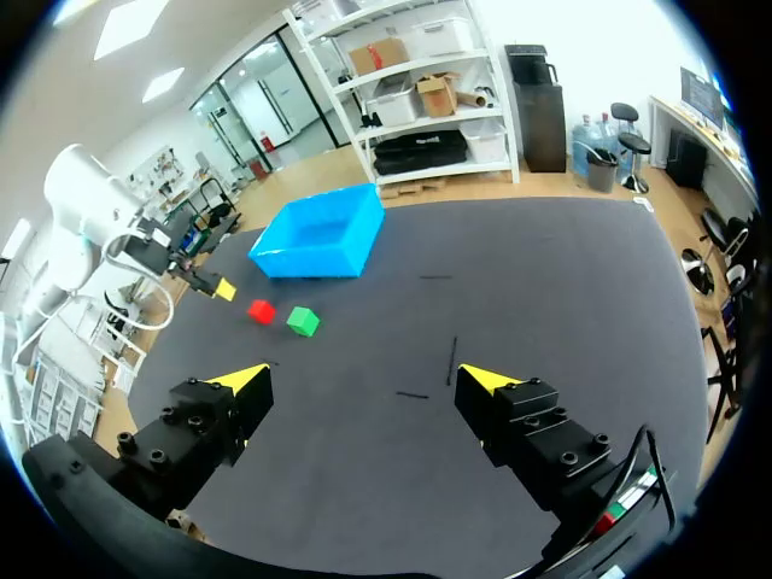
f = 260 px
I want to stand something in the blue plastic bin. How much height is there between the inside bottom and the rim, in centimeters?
7
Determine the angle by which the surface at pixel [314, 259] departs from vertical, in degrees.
1
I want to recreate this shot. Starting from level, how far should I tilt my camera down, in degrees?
47
